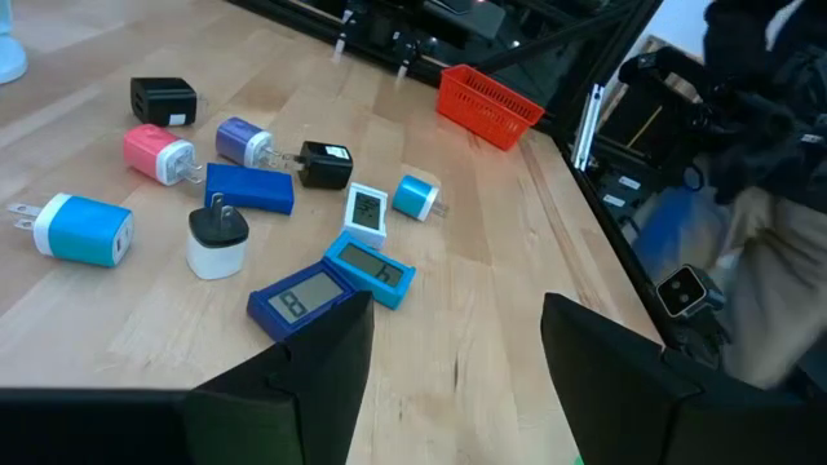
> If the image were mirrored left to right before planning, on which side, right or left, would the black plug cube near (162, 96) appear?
Right.
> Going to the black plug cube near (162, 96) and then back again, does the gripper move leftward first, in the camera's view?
Yes.
